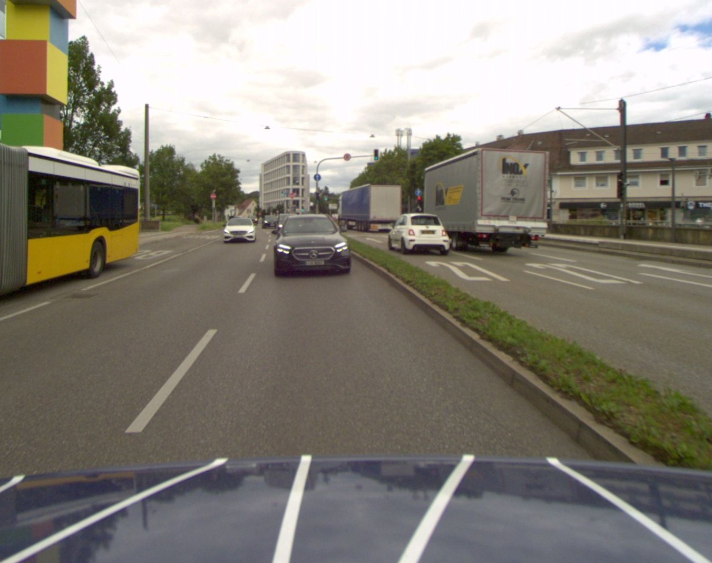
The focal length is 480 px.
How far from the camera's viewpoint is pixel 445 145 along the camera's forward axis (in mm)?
58270

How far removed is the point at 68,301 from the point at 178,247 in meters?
14.7

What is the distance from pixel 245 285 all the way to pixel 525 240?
10111 millimetres

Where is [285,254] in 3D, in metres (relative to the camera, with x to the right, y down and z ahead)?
(-1.71, -0.67, 11.27)

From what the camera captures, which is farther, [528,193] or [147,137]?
[147,137]

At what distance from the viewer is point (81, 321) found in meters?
7.57

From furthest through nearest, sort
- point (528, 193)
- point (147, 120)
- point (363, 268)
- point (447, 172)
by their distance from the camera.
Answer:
point (147, 120), point (447, 172), point (528, 193), point (363, 268)

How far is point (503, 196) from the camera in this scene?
53.1 ft

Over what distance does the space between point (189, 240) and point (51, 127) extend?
38.2 feet

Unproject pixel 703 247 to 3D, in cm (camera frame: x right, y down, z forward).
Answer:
(1498, -165, 2266)

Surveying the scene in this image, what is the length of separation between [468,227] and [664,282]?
6.46 meters

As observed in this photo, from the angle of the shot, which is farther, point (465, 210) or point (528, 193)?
point (465, 210)

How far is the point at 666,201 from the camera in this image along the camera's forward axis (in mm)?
54010

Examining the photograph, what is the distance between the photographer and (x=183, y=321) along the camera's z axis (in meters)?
7.61

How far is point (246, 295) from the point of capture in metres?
9.98

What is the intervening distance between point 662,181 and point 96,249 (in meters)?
58.7

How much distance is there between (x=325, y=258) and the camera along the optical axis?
41.1ft

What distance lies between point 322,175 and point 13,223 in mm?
30325

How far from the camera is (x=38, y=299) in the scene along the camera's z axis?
366 inches

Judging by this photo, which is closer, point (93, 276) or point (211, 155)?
point (93, 276)

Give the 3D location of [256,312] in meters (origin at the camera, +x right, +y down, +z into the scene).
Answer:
(-1.73, 0.51, 8.20)

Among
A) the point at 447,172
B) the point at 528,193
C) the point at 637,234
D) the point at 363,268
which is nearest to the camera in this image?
the point at 363,268

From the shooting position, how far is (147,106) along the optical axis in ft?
124
